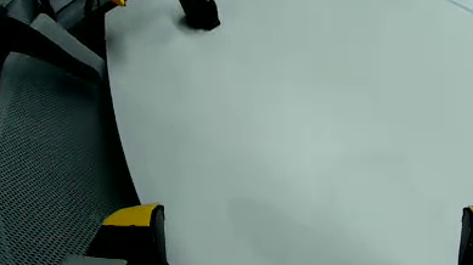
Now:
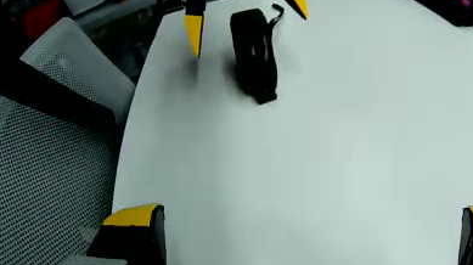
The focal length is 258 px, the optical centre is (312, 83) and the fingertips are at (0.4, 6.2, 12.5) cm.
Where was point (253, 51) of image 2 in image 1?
out of view
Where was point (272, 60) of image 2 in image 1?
out of view
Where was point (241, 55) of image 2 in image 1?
[190, 0]
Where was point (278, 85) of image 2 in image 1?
[219, 15]
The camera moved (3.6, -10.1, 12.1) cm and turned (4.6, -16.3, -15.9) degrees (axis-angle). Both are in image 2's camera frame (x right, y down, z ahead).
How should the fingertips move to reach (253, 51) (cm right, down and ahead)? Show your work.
Same point in image 1: out of view, so can't triangulate
Depth by eye ~ 28.6 cm
Right of the camera ~ -6.7 cm
Down from the camera ~ -3.6 cm
Offset = (right, down, depth) - fingertips = (-6.7, -3.6, 28.6) - (0.4, 6.2, 12.5) = (-7.1, -9.8, 16.1) cm
Is that point where the fingertips would close? no
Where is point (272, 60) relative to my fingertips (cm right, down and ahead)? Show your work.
Same point in image 1: out of view, so can't triangulate
Depth by eye ~ 30.1 cm
Right of the camera = (x - centre x) * depth / focal length = (272 - 312) * 30.1 / 258 = -4.7 cm
Down from the camera = (y - centre y) * depth / focal length = (60 - 83) * 30.1 / 258 = -2.7 cm
Offset = (right, down, depth) - fingertips = (-4.7, -2.7, 30.1) - (0.4, 6.2, 12.5) = (-5.1, -8.9, 17.6) cm
Is that point where the fingertips would close? no
